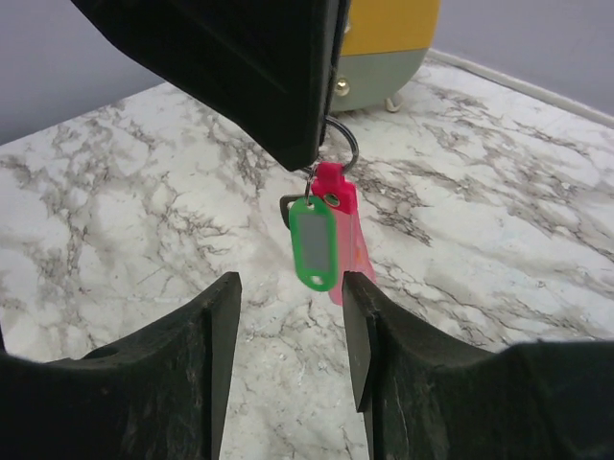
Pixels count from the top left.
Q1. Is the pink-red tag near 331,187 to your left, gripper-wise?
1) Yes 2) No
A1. 2

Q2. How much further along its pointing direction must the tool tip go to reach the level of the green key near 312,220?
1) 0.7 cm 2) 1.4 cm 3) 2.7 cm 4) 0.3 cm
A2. 3

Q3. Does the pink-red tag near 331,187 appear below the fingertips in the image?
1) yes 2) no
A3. 2

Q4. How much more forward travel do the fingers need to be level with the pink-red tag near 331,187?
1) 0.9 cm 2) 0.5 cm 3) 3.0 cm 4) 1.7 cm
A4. 3

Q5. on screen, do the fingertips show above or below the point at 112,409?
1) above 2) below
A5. 1

